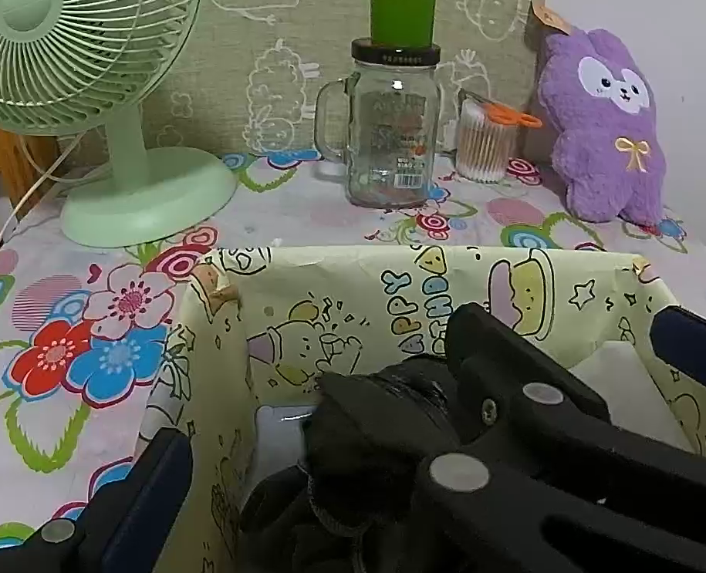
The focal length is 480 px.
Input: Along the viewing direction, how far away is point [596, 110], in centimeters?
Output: 39.1 centimeters
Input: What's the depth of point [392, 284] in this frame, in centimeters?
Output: 18.3 centimeters
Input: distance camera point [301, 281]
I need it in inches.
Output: 7.1 inches
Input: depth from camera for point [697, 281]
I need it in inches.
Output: 13.8 inches
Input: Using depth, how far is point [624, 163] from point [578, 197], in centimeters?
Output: 5.9 centimeters
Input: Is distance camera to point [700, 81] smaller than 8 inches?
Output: no
